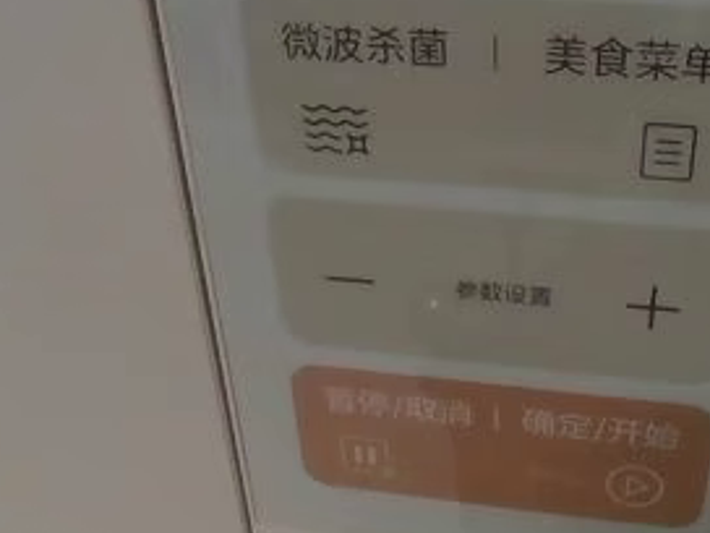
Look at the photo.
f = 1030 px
Give the pixel coordinates of the control panel.
=> 502,134
Does this frame include the orange start key?
=> Yes
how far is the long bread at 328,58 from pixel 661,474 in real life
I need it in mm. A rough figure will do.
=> Not visible
